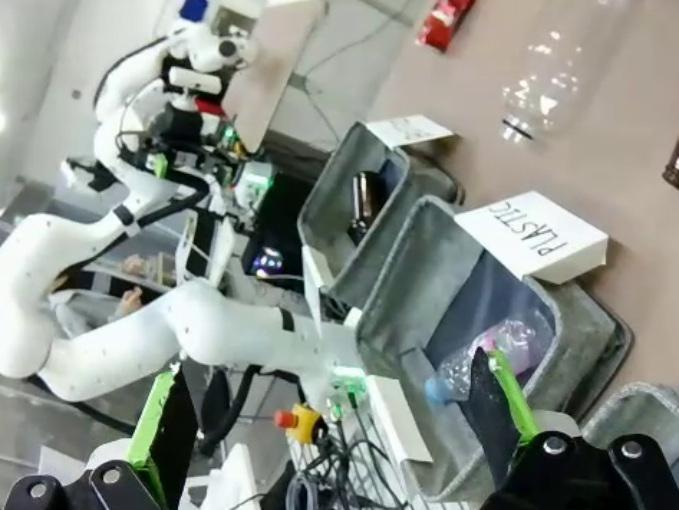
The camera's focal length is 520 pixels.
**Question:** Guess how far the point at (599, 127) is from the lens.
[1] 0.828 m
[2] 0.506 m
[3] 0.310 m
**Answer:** [2] 0.506 m

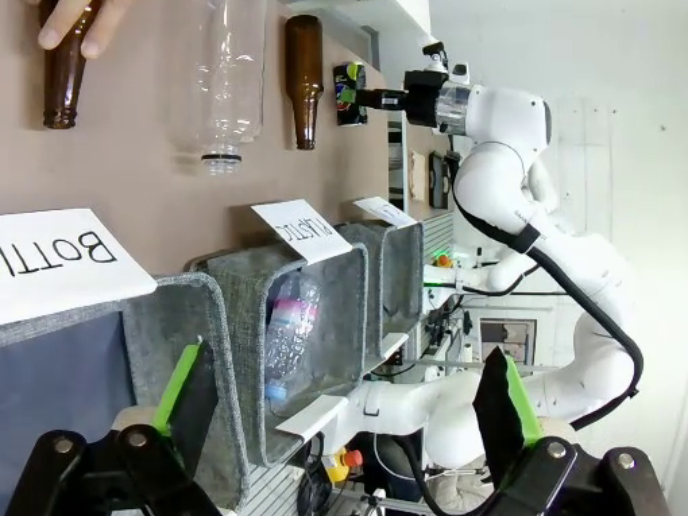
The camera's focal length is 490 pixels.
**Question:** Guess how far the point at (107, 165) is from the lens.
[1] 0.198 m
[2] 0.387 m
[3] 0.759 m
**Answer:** [2] 0.387 m

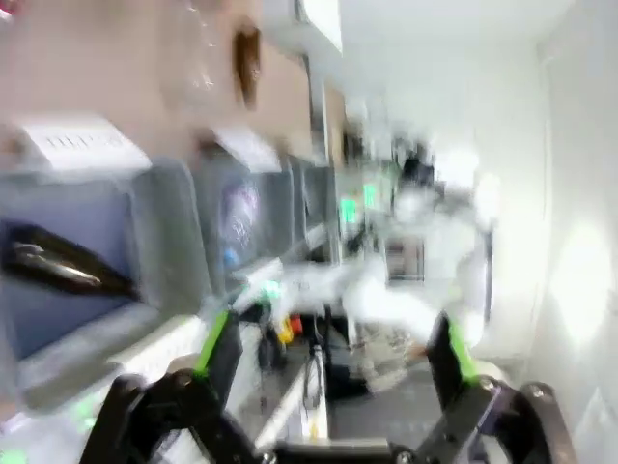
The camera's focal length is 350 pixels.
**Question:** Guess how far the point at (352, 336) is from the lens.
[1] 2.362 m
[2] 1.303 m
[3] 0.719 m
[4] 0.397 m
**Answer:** [1] 2.362 m

